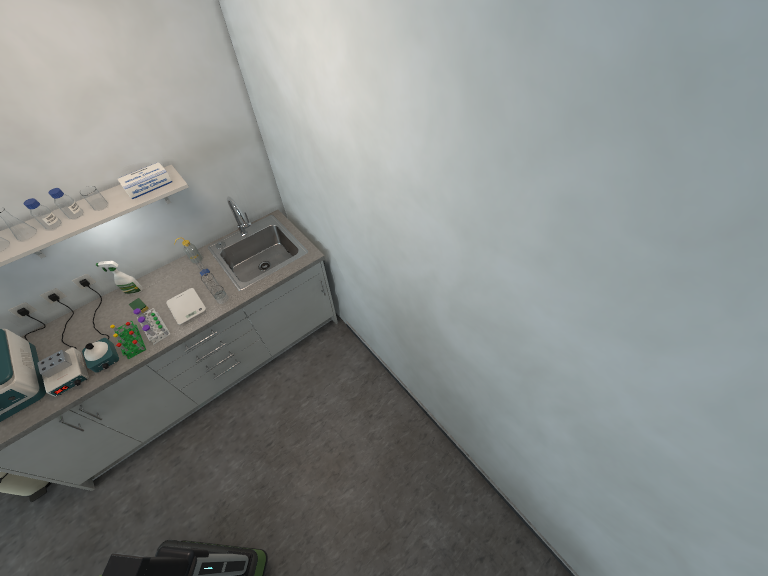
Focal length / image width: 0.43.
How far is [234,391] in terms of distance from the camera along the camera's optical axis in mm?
2720

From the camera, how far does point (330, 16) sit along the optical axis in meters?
1.107

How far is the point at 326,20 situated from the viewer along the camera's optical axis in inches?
44.58

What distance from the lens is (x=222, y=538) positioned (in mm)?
2154

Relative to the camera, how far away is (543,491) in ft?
5.682

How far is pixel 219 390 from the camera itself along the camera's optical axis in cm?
255.8

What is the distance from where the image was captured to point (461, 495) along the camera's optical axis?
89.15 inches

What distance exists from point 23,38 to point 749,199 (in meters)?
2.286

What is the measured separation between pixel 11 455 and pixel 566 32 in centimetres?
280.9

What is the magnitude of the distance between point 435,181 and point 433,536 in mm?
2119

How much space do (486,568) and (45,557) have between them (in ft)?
8.677

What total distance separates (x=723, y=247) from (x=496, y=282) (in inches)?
23.23

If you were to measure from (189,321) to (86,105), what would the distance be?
1.139 metres

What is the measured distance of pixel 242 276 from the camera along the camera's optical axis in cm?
245.9

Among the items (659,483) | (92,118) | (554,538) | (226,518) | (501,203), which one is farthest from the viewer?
(226,518)

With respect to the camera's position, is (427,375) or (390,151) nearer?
(390,151)

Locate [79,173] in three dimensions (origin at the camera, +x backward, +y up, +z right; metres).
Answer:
(-1.723, 0.563, -1.498)

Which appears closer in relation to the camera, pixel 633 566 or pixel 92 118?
pixel 633 566

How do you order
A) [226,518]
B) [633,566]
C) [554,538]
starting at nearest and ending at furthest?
[633,566]
[554,538]
[226,518]

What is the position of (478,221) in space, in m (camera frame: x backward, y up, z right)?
(-1.074, 0.204, 0.290)

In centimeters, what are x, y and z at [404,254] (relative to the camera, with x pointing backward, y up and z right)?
(-155.8, 14.9, 9.1)

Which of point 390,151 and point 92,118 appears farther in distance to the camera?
point 92,118

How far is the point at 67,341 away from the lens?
1.976 metres
